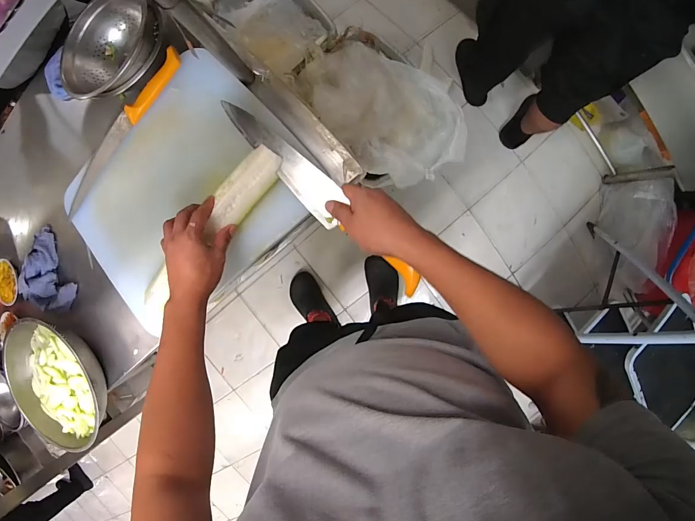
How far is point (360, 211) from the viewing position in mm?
441

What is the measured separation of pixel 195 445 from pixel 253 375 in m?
1.173

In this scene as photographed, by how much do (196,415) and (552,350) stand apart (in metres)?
0.383

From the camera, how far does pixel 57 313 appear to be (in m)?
0.585

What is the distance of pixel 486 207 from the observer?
130.0 cm

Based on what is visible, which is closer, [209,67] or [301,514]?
[301,514]

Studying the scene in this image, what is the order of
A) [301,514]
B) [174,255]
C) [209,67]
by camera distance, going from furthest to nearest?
[209,67] > [174,255] > [301,514]

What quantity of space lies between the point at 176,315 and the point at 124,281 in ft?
0.676

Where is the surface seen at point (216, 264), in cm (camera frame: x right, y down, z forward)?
(-16.8, 0.4, 45.9)

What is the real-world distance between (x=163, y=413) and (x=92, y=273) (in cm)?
40.9

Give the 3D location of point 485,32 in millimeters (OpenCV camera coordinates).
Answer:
(387, -578, 782)

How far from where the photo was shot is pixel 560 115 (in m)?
0.815

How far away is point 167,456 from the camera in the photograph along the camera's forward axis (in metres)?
0.303

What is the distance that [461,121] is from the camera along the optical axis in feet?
2.672

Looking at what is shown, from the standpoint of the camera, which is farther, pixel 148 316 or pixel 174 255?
pixel 148 316

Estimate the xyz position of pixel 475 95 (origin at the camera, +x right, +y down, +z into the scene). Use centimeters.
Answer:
(47.9, -57.4, 117.8)

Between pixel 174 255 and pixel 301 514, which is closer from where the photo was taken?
pixel 301 514

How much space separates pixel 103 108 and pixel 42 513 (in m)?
2.159

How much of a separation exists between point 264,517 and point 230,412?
1425 millimetres

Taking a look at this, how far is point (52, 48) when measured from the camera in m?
0.524

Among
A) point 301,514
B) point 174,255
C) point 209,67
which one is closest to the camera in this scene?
point 301,514

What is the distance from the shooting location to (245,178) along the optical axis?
1.601 feet

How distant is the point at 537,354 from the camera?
33.4 cm
